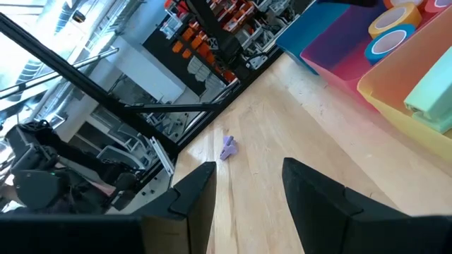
- Find the gripper displacement, left-right and up-down in the camera view, that aligns it with the yellow roll. Measure in millimetres. Roughly is fine.
- Right 238 mm, up 95 mm
- how much further does the gripper need to advance to be level with the yellow roll
Measure in millimetres. Roughly is fine.
- 255 mm
